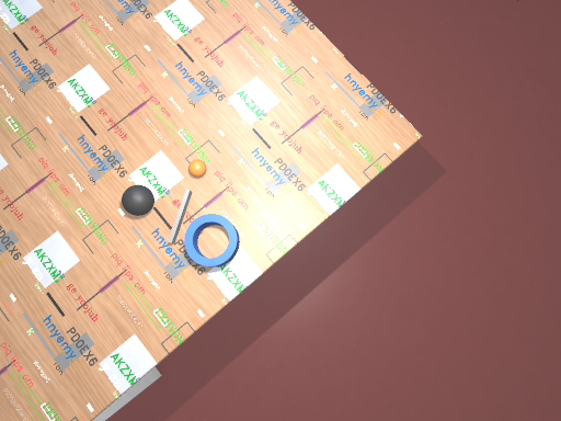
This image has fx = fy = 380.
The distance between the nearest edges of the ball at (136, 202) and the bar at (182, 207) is 5.5 cm.
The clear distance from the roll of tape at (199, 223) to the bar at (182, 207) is 2.9 cm.
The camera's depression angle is 80 degrees.
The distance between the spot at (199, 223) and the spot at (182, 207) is 6.4 cm.
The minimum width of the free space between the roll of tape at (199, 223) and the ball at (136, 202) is 9.6 cm.
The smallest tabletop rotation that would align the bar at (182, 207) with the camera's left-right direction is 74 degrees.
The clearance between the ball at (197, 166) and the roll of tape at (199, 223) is 9.3 cm.
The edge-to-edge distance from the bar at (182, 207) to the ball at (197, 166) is 3.3 cm.
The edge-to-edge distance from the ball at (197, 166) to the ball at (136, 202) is 9.1 cm.
